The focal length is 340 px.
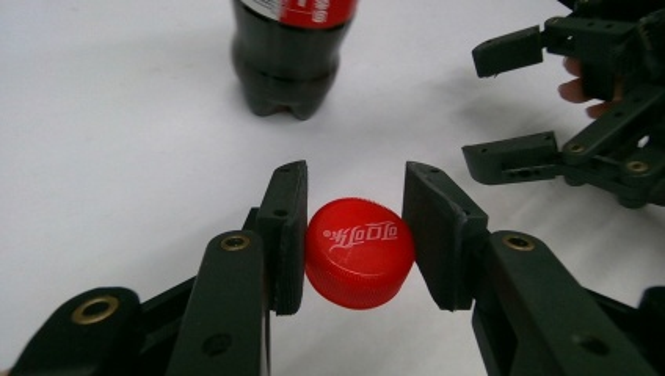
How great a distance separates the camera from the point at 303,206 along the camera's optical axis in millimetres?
97

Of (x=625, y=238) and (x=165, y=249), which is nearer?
(x=165, y=249)

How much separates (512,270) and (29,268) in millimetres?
166

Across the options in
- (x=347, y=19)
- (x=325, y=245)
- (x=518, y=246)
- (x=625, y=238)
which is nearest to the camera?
(x=518, y=246)

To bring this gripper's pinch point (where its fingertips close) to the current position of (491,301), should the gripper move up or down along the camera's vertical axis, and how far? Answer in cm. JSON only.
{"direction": "down", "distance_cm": 2.3}

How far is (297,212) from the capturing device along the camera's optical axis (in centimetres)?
8.4

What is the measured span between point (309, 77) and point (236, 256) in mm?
132

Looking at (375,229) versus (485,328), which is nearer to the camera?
(485,328)

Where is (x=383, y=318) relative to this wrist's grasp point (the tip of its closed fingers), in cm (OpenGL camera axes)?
(1.3, -5.7, -4.1)

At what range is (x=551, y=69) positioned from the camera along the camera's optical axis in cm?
30.8

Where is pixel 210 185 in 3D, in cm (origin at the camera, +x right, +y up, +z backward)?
(-6.0, 0.1, -16.7)

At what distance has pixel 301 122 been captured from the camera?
0.203m

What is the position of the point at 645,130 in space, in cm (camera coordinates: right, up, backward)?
(13.5, 2.5, -14.6)

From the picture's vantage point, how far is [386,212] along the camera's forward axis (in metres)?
0.105

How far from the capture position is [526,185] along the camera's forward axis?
220 millimetres

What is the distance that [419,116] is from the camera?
23.1 cm

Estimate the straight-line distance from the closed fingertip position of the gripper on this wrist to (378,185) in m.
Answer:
0.081

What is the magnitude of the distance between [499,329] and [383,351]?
0.084 metres

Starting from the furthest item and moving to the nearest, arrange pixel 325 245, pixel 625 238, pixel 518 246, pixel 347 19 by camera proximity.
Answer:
pixel 625 238 > pixel 347 19 > pixel 325 245 > pixel 518 246

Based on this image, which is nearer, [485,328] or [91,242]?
[485,328]

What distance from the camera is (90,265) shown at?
136 mm

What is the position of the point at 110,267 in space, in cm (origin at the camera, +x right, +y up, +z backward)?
(-9.0, -3.2, -13.7)

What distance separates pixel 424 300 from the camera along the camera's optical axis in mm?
161

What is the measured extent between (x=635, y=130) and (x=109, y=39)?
280 mm

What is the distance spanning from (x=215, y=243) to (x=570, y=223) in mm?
221

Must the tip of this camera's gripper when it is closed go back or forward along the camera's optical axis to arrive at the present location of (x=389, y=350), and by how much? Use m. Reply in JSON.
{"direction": "forward", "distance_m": 0.034}

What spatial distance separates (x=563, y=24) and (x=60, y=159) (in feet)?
0.894
